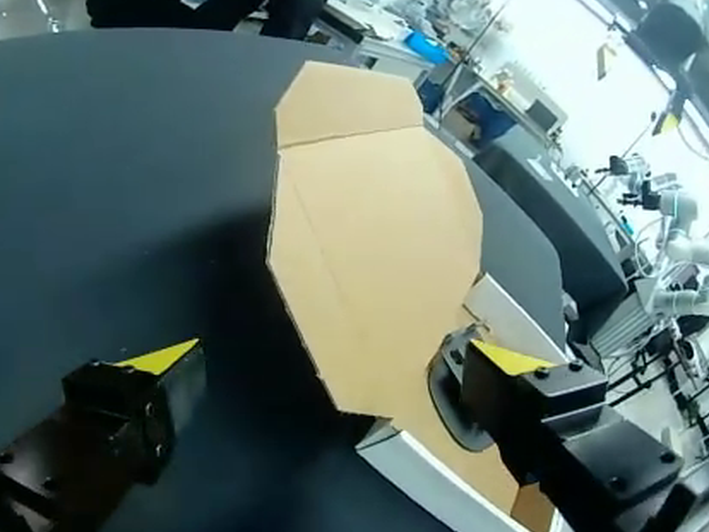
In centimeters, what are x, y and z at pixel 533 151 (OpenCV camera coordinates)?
(82.5, -49.9, 144.4)

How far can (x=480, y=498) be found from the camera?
0.166 m

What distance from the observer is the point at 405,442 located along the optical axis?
0.558ft

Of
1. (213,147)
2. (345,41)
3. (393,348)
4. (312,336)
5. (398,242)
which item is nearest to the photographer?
(312,336)

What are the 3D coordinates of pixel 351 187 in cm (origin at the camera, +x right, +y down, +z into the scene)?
(-0.1, -4.0, 17.9)

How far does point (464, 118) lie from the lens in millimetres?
3716

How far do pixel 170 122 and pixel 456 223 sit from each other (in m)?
0.263

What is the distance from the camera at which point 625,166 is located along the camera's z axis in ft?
5.089

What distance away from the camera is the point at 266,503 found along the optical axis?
14.5 centimetres

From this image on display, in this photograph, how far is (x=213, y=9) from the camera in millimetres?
1052

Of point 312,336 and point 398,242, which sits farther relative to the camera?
point 398,242

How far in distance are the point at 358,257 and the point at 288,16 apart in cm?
115.9

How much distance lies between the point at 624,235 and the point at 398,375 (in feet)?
13.157

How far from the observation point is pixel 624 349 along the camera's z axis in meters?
1.540

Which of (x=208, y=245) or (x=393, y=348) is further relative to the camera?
(x=208, y=245)

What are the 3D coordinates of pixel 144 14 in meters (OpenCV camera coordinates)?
(-0.928, -1.089, 1.100)

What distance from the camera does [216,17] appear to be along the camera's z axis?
107.7cm

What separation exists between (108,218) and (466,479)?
296mm

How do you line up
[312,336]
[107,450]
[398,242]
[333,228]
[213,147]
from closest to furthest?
1. [107,450]
2. [312,336]
3. [333,228]
4. [398,242]
5. [213,147]

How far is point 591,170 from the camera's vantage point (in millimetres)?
3627

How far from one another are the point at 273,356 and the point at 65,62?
1.151 feet

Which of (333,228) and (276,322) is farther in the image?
(276,322)

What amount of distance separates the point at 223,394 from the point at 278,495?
0.060 meters
